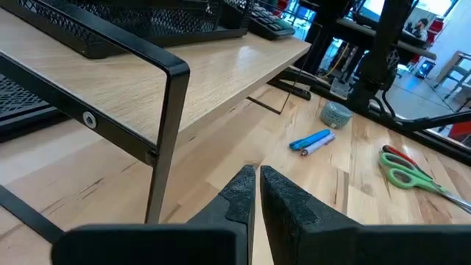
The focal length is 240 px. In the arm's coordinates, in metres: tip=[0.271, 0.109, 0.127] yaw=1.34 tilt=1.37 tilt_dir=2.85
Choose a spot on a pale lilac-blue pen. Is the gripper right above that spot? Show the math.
Pale lilac-blue pen: at (327, 139)
Spot straight below the gripper: below the picture
Gap right in the picture: about 0.202 m
Gap up in the picture: about 0.295 m
Picture right, in the arm's axes = (cos(yaw), sin(yaw)) = (cos(1.34), sin(1.34)) = (0.229, 0.973)
Picture up, in the arm's axes = (-sin(yaw), cos(yaw)) = (-0.973, 0.229)
Move = gap right * picture right + gap up * picture up = 0.202 * (0.229, 0.973) + 0.295 * (-0.973, 0.229) = (-0.241, 0.264) m
New position = tip + move = (0.271, 0.109) + (-0.241, 0.264) = (0.030, 0.373) m
Distance to move = sqrt((-0.241)^2 + 0.264^2) = 0.357 m
Lined up (within 0.02 m)? 0.357 >= 0.02, so no
